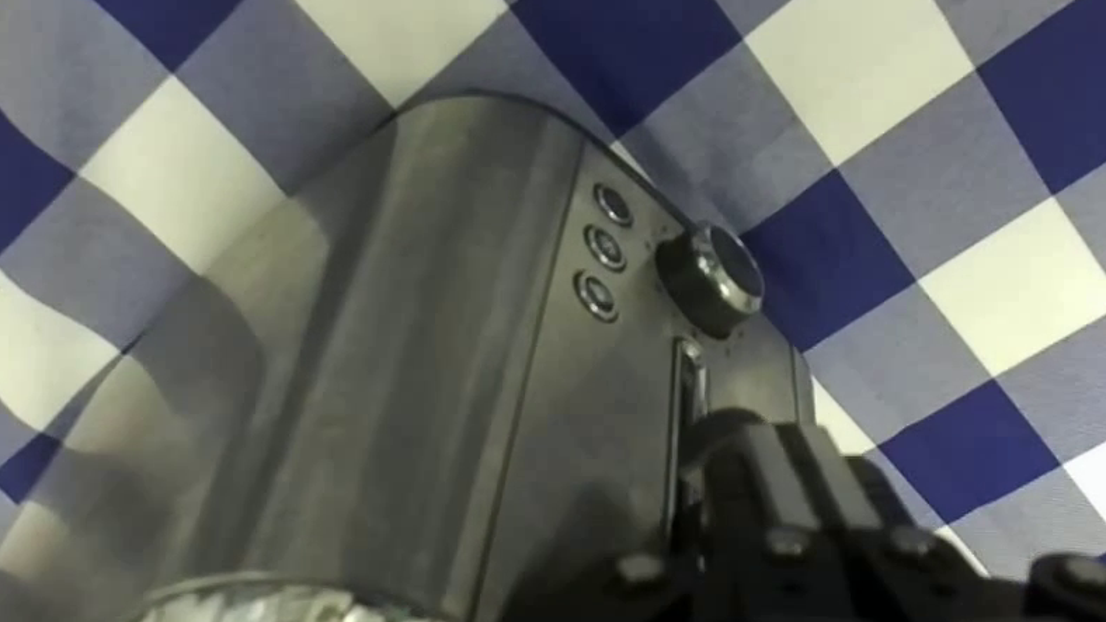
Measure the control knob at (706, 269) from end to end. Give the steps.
Real size ≈ 2.5 cm
Edge pixels: (682, 233), (742, 323)
Size in pixels = √((742 − 682)² + (323 − 233)²) = 108 px
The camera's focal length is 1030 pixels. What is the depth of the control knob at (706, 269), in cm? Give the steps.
Depth = focal length × real size / size in pixels = 1030 × 2.5 / 108 = 23.8 cm
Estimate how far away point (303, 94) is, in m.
0.265
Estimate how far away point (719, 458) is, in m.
0.166
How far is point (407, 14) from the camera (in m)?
0.253
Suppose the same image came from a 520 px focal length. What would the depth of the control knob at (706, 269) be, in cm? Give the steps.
Depth = focal length × real size / size in pixels = 520 × 2.5 / 108 = 12.0 cm
